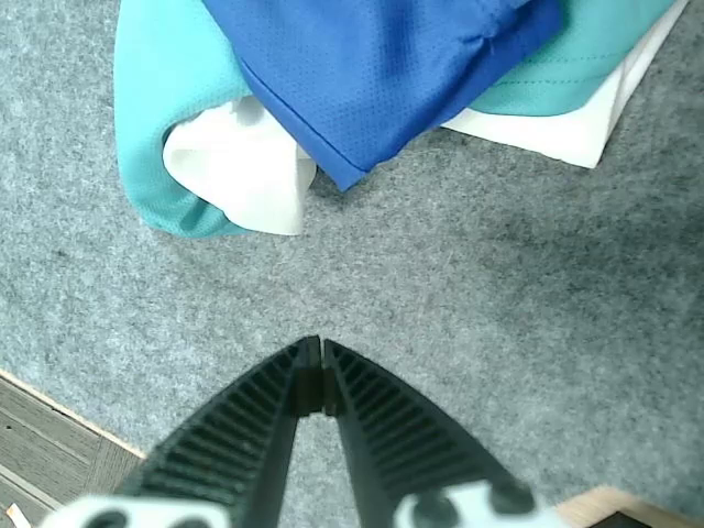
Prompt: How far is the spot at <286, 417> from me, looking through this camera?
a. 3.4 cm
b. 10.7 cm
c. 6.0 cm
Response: b

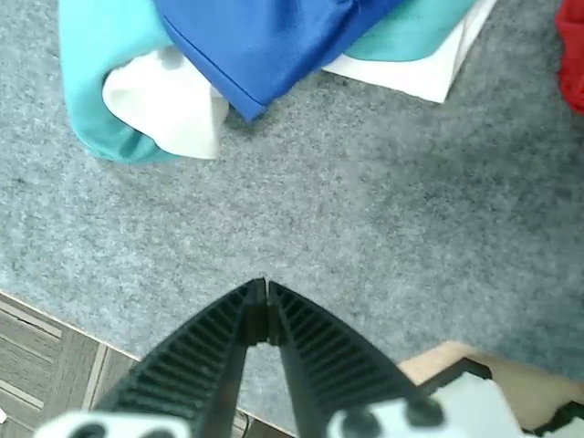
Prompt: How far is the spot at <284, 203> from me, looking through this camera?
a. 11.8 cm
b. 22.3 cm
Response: b

